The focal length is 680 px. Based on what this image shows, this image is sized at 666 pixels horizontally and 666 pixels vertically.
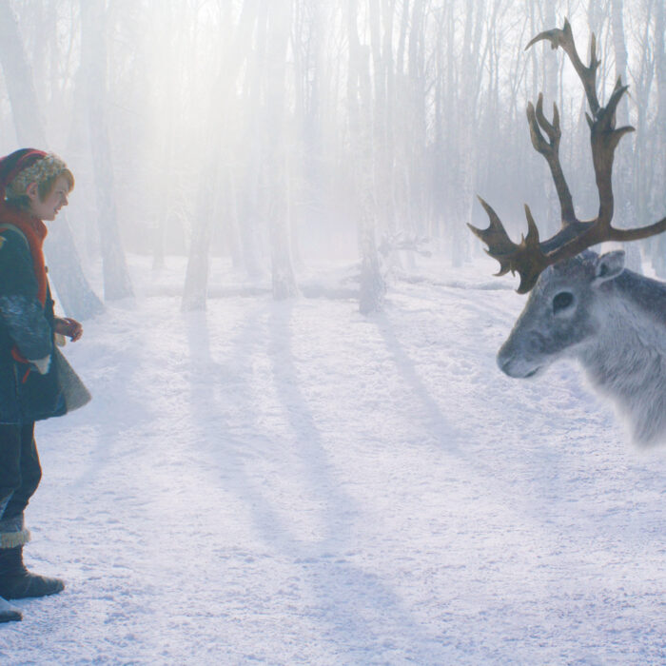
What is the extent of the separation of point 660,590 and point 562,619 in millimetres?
714

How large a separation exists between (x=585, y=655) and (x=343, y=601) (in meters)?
1.21

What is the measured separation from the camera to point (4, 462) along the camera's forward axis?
3.39 meters

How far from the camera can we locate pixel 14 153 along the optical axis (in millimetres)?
3467

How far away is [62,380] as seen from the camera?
3.78 meters

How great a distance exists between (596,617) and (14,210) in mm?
3580

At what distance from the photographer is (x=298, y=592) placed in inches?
146

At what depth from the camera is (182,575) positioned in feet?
12.9

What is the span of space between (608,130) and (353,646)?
3.05 m

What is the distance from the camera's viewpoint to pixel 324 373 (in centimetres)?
871

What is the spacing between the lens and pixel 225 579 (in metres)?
3.86

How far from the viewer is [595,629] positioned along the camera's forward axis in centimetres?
329

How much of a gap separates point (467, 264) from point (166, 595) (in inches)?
966

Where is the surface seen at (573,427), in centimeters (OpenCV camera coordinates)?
(256, 101, 723)

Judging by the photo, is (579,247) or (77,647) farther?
(579,247)

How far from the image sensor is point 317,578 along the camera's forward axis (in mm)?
3889

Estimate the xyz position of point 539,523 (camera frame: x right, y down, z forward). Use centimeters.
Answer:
(147, 136, 481)

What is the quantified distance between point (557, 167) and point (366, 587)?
8.93 feet

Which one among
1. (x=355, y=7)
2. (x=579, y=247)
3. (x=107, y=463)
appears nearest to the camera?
(x=579, y=247)

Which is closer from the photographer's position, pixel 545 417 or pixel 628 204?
pixel 545 417

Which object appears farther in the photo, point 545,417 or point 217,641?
point 545,417

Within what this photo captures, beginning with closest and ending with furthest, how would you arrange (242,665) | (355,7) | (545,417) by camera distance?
(242,665) → (545,417) → (355,7)

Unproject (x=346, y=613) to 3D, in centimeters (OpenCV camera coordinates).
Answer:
(7, 144, 348)
